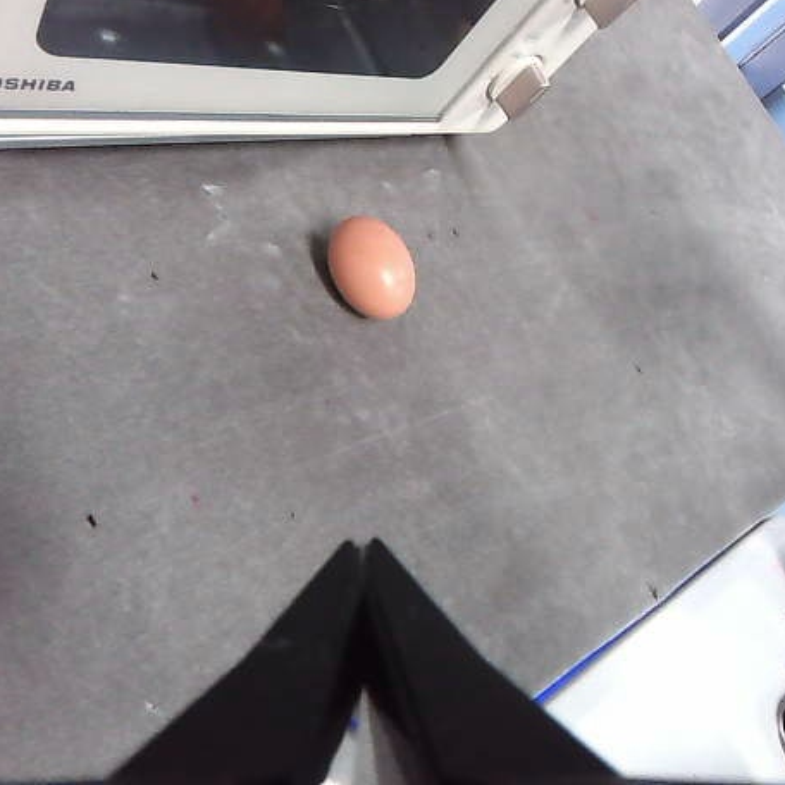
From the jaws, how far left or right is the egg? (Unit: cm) 0.3 cm to the right
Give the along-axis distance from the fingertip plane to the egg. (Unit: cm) 30.2 cm
